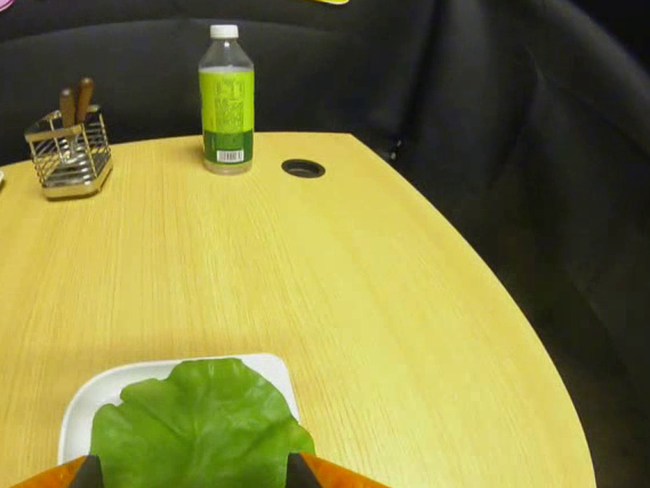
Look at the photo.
Query: Checking: how far is the surface at (306, 45) from my camera right now?
Result: 64.7 cm.
Query: Less than 100 cm from the camera: is that where the surface at (390, 199) is? Return a boolean.
Result: True
Query: Which of the surface at (467, 273) and the surface at (457, 457) is at the greater distance from the camera?
Result: The surface at (467, 273).
Query: What depth does the camera see the surface at (163, 42) at?
Result: 51.4 cm.
Query: How far from the camera would you say the surface at (245, 286) is?
Result: 30.5 cm.
Query: What distance separates the surface at (385, 404) from the camera?
Result: 23.0 cm.
